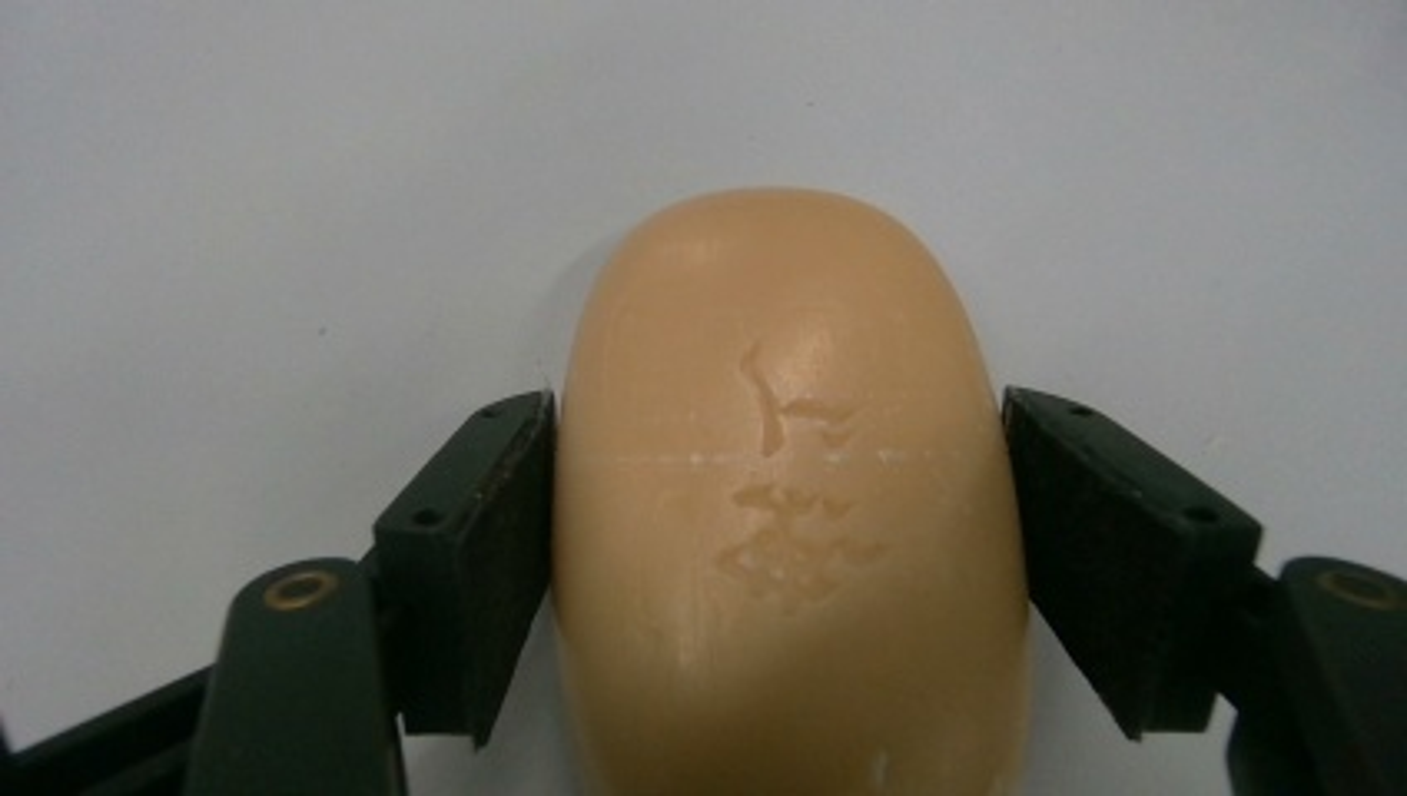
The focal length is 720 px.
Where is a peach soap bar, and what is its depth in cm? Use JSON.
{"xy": [788, 578], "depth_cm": 6.9}
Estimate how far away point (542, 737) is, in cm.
9.3
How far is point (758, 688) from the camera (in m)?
0.066
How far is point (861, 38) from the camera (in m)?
0.137
